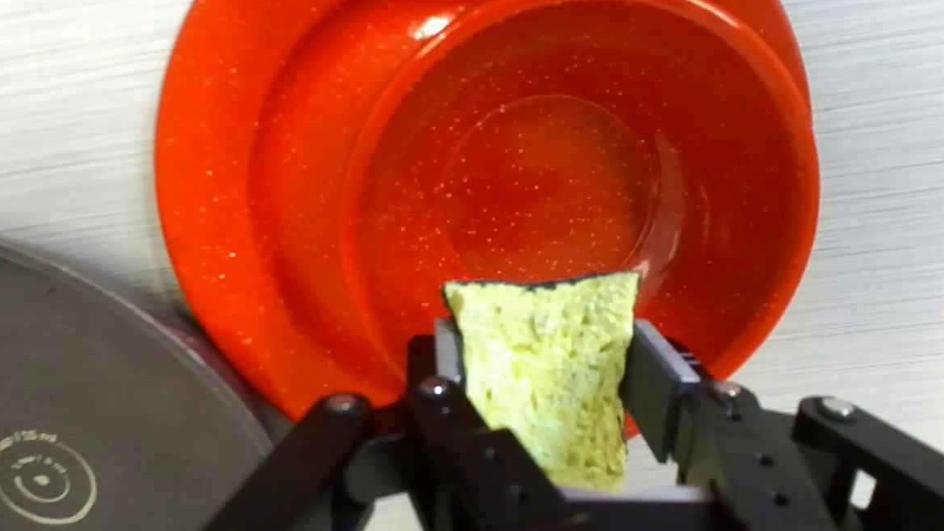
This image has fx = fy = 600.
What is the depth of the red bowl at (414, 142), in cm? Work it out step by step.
True size ≈ 24.5 cm
Edge pixels: (160, 206), (816, 206)
Size in the image = 816 − 160 = 656 px
Distance from the camera = focal length × true size / size in the image = 600 × 24.5 / 656 = 22.4 cm
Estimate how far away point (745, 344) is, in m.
0.219
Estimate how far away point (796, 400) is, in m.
0.293
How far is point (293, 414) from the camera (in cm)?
28.7
